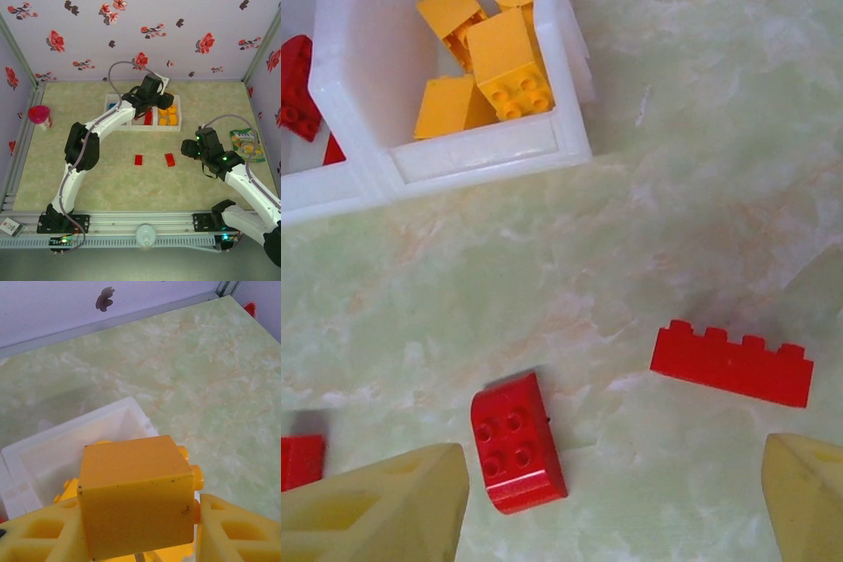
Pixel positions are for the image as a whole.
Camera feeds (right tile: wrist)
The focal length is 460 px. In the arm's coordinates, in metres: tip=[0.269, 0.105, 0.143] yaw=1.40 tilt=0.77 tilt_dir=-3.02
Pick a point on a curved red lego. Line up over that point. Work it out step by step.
Curved red lego: pixel (519, 443)
Going straight down, the gripper lands at: (689, 435)
Error right in the picture ≈ -0.077 m
Error up in the picture ≈ -0.001 m
Picture right, in the arm's axes = (cos(yaw), sin(yaw)) = (cos(1.40), sin(1.40)) = (0.170, 0.985)
Picture up, in the arm's axes = (-sin(yaw), cos(yaw)) = (-0.985, 0.170)
Move = error right × picture right + error up × picture up = -0.077 × (0.170, 0.985) + (-0.001) × (-0.985, 0.170) = (-0.012, -0.076) m
Target = tip + move = (0.269, 0.105) + (-0.012, -0.076) = (0.257, 0.029) m
Length of the move = √((-0.012)² + (-0.076)²) = 0.077 m
Lined up before the move (within 0.02 m)? 0.077 ≥ 0.02, so no
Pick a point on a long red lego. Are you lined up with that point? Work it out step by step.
Long red lego: pixel (731, 364)
Going straight down, the gripper lands at: (689, 435)
Error right in the picture ≈ 0.024 m
Error up in the picture ≈ 0.028 m
Picture right, in the arm's axes = (cos(yaw), sin(yaw)) = (cos(1.40), sin(1.40)) = (0.170, 0.985)
Picture up, in the arm's axes = (-sin(yaw), cos(yaw)) = (-0.985, 0.170)
Move = error right × picture right + error up × picture up = 0.024 × (0.170, 0.985) + 0.028 × (-0.985, 0.170) = (-0.024, 0.028) m
Target = tip + move = (0.269, 0.105) + (-0.024, 0.028) = (0.245, 0.133) m
Length of the move = √((-0.024)² + 0.028²) = 0.037 m
Lined up (within 0.02 m)? 0.037 ≥ 0.02, so no
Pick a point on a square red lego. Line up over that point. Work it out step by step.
Square red lego: pixel (282, 465)
Going straight down, the gripper lands at: (689, 435)
Error right in the picture ≈ -0.214 m
Error up in the picture ≈ -0.012 m
Picture right, in the arm's axes = (cos(yaw), sin(yaw)) = (cos(1.40), sin(1.40)) = (0.170, 0.985)
Picture up, in the arm's axes = (-sin(yaw), cos(yaw)) = (-0.985, 0.170)
Move = error right × picture right + error up × picture up = -0.214 × (0.170, 0.985) + (-0.012) × (-0.985, 0.170) = (-0.025, -0.213) m
Target = tip + move = (0.269, 0.105) + (-0.025, -0.213) = (0.244, -0.108) m
Length of the move = √((-0.025)² + (-0.213)²) = 0.214 m
Lined up before the move (within 0.02 m)? 0.214 ≥ 0.02, so no
